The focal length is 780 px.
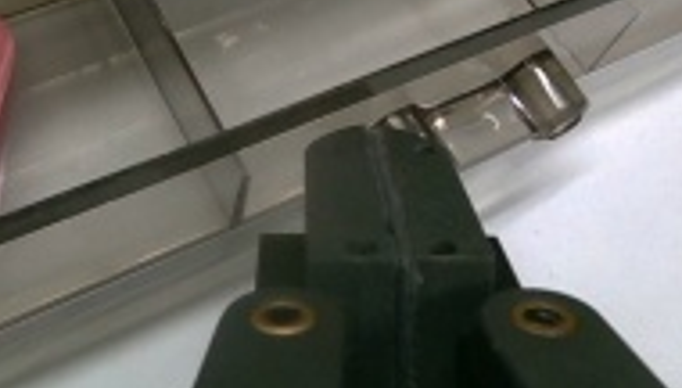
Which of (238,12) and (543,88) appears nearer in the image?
(543,88)

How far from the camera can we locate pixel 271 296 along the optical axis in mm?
70

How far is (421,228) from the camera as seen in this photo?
0.078 m

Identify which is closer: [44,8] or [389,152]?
[389,152]

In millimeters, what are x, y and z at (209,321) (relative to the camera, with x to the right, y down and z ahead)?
(-18, 18, 109)

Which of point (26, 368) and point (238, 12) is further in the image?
point (238, 12)

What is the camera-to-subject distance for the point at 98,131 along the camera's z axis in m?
0.122

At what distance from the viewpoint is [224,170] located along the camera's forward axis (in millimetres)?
88

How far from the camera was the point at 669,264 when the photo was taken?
0.134m

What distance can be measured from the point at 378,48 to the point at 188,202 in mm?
62

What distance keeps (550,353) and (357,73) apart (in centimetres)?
8.0

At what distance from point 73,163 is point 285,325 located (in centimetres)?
6.5

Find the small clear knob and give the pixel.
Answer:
(529,95)

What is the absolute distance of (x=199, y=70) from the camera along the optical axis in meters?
0.131

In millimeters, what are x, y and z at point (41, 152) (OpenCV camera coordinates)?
(-47, -6, 119)

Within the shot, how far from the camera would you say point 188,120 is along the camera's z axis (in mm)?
125

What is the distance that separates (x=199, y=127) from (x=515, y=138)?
0.167 ft

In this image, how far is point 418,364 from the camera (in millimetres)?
74
